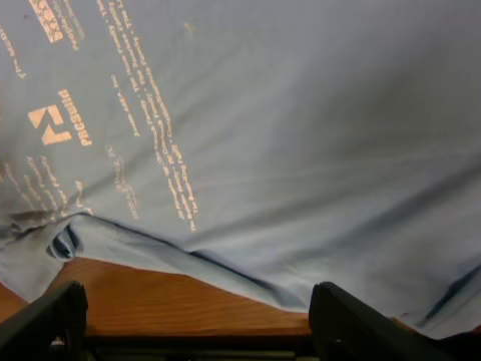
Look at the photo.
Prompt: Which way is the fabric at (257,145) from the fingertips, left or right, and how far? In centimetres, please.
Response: Approximately 4.5 cm to the right.

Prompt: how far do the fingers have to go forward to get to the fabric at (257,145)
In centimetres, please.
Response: 17.1 cm.

